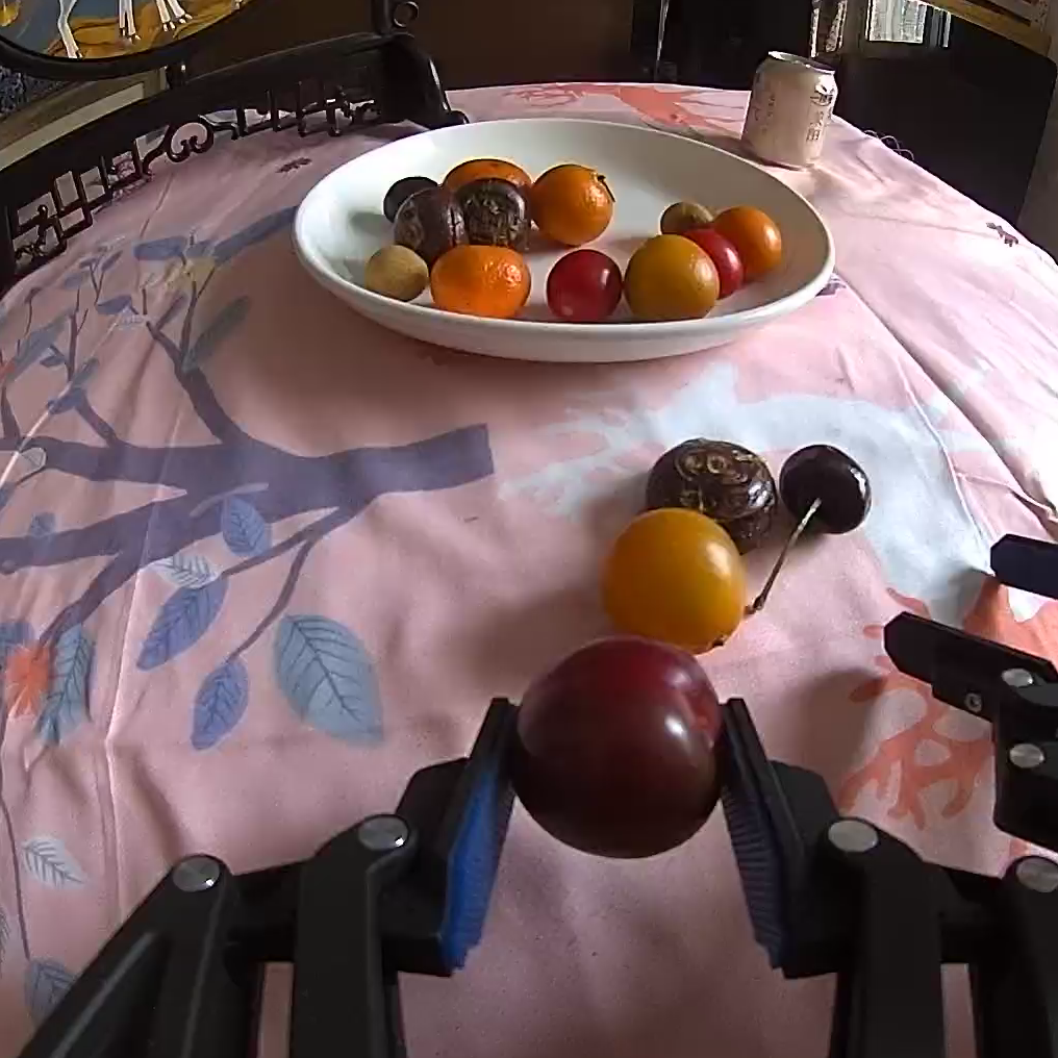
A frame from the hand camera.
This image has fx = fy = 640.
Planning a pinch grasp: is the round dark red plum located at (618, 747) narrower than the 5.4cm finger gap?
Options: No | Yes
Yes
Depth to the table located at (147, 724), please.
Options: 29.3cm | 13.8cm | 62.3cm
13.8cm
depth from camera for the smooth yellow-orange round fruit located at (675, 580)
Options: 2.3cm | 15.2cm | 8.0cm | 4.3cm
15.2cm
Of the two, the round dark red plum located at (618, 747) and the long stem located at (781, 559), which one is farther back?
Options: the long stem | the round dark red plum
the long stem
